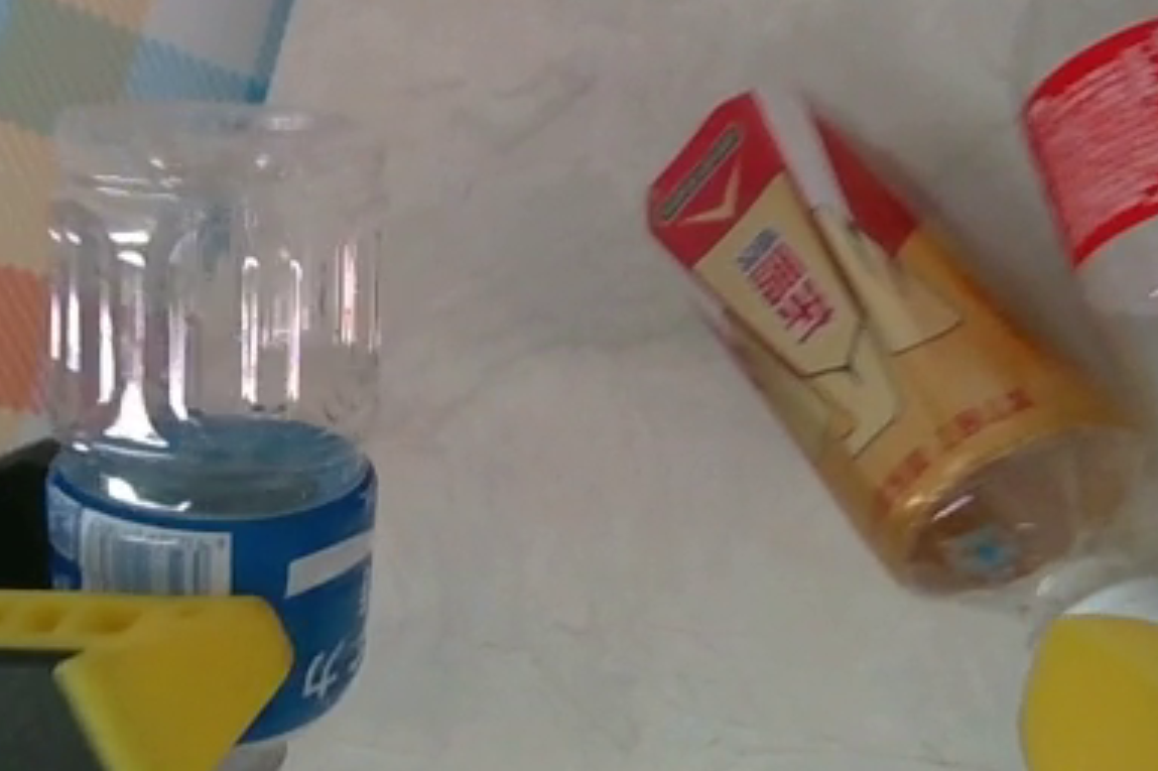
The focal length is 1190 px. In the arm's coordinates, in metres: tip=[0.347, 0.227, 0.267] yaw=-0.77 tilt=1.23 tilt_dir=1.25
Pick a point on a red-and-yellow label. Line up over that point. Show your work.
Red-and-yellow label: pixel (875, 370)
Going straight down, the gripper lands: right of the picture
Gap right in the picture ≈ -0.059 m
Gap up in the picture ≈ 0.104 m
Picture right, in the arm's axes = (cos(yaw), sin(yaw)) = (cos(-0.77), sin(-0.77)) = (0.718, -0.696)
Picture up, in the arm's axes = (-sin(yaw), cos(yaw)) = (0.696, 0.718)
Move = gap right · picture right + gap up · picture up = -0.059 · (0.718, -0.696) + 0.104 · (0.696, 0.718) = (0.030, 0.116) m
Goal = tip + move = (0.347, 0.227) + (0.030, 0.116) = (0.377, 0.343) m
Distance to move = √(0.030² + 0.116²) = 0.120 m
Lined up to begin with (within 0.02 m)? 0.120 ≥ 0.02, so no
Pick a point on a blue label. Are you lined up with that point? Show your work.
Blue label: pixel (267, 560)
Going straight down, the gripper lands: right of the picture
Gap right in the picture ≈ -0.108 m
Gap up in the picture ≈ 0.045 m
Picture right, in the arm's axes = (cos(yaw), sin(yaw)) = (cos(-0.77), sin(-0.77)) = (0.718, -0.696)
Picture up, in the arm's axes = (-sin(yaw), cos(yaw)) = (0.696, 0.718)
Move = gap right · picture right + gap up · picture up = -0.108 · (0.718, -0.696) + 0.045 · (0.696, 0.718) = (-0.046, 0.107) m
Goal = tip + move = (0.347, 0.227) + (-0.046, 0.107) = (0.301, 0.334) m
Distance to move = √((-0.046)² + 0.107²) = 0.116 m
Lined up (within 0.02 m)? 0.116 ≥ 0.02, so no
